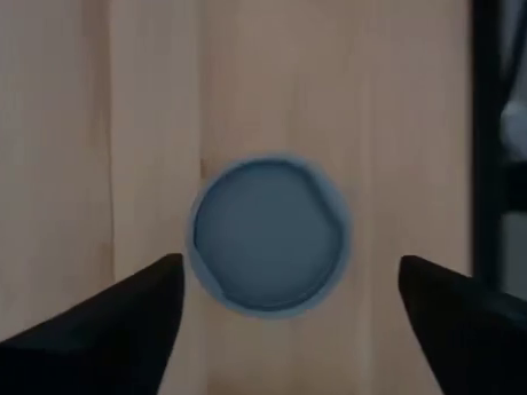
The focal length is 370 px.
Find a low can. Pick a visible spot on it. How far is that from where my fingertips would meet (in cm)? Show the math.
Where the fingertips would meet: at (299, 274), depth ≈ 11.0 cm
Low can: at (268, 234), depth ≈ 15.9 cm
Ahead = object depth - fingertip depth = 15.9 - 11.0 = 4.9 cm
Right of the fingertips ≈ -0.8 cm
Down from the fingertips ≈ -0.9 cm
Straight-line distance = √(ahead² + right² + down²) = √(4.9² + (-0.8)² + (-0.9)²) = 5.0 cm
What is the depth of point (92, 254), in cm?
20.1
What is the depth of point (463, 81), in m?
0.221
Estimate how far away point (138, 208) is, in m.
0.203
